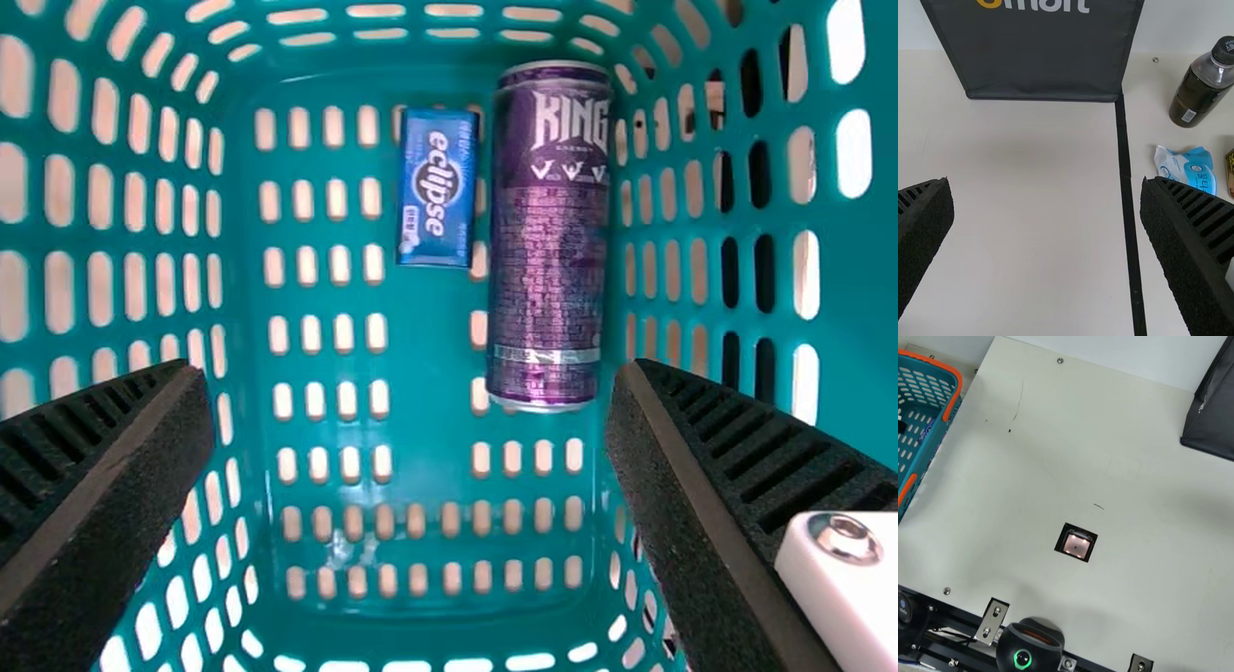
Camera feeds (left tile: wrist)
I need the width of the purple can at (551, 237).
0.054 meters.

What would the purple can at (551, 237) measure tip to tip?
0.157 meters.

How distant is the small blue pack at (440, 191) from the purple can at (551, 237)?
0.064 meters.

